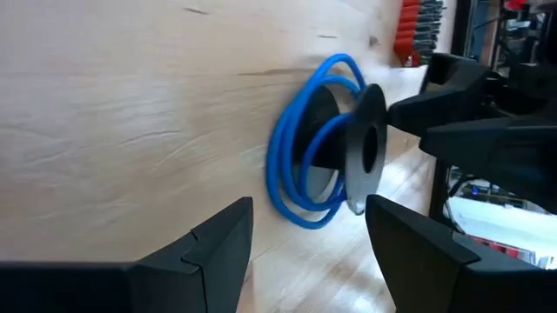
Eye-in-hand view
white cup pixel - not in this picture
